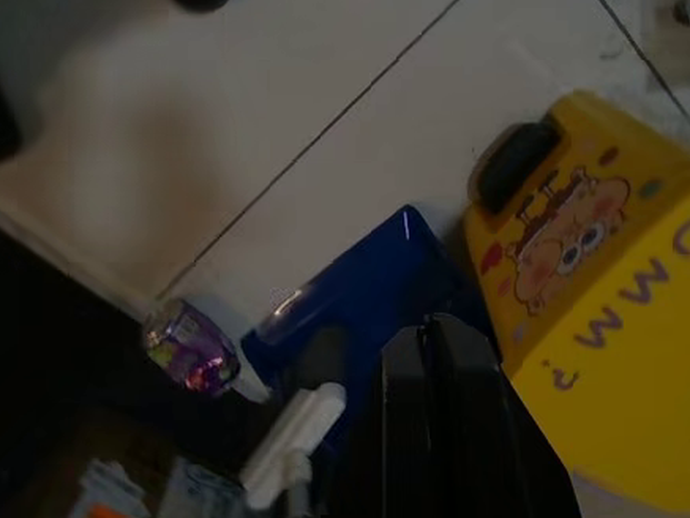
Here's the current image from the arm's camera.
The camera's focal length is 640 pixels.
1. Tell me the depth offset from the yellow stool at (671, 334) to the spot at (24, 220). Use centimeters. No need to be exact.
Roughly 20 cm.
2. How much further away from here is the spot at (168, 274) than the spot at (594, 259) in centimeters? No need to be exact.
Roughly 24 cm.
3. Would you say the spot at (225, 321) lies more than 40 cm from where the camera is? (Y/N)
Y.
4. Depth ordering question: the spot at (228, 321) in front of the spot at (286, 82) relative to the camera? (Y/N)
N.
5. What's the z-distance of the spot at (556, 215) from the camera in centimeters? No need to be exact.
Roughly 55 cm.
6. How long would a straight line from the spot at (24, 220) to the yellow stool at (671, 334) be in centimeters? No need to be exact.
Roughly 61 cm.
